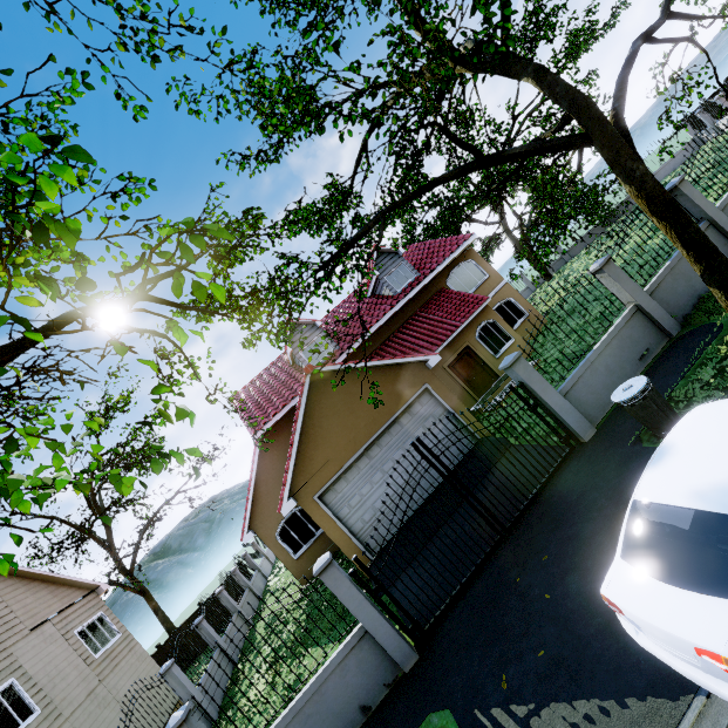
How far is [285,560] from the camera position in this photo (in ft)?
53.6

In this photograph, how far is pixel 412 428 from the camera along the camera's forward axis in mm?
12368

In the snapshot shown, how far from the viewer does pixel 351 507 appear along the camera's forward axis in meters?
11.6

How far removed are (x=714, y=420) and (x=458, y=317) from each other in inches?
552

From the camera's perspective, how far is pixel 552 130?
803cm

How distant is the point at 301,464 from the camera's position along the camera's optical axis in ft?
38.0

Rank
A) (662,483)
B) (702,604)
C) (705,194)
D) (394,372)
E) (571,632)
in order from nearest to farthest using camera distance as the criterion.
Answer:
(702,604) < (662,483) < (571,632) < (394,372) < (705,194)

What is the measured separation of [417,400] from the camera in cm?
1260

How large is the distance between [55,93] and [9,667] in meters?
16.5

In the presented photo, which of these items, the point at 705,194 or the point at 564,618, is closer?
the point at 564,618

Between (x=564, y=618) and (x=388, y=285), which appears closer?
(x=564, y=618)

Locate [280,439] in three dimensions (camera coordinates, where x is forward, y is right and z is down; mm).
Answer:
(17445, -3893, 3514)

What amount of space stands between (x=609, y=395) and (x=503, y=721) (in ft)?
22.3

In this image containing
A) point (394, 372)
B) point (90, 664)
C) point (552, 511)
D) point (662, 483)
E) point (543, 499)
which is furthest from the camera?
point (90, 664)

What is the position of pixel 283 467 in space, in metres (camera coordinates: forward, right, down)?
(17.17, -3.73, 4.75)

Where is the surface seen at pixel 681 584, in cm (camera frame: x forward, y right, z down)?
(335, 284, 198)

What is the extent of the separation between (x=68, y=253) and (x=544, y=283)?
37169mm

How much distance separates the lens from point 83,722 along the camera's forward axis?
12296mm

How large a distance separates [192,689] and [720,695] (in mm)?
14489

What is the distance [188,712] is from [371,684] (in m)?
3.20

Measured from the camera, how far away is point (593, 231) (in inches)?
1282

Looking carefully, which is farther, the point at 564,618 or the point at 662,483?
the point at 564,618

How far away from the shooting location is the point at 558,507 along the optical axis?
7.25m
